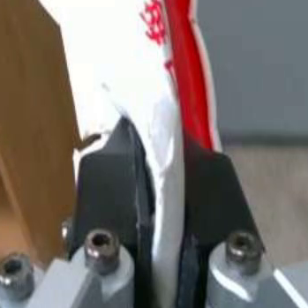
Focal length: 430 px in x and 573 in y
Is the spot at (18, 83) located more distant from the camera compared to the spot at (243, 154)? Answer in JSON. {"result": false}
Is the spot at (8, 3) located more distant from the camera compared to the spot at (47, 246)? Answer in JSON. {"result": false}
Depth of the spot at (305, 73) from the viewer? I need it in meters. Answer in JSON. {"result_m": 0.77}
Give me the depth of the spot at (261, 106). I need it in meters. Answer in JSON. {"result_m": 0.82}
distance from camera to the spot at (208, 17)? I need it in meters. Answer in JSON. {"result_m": 0.76}
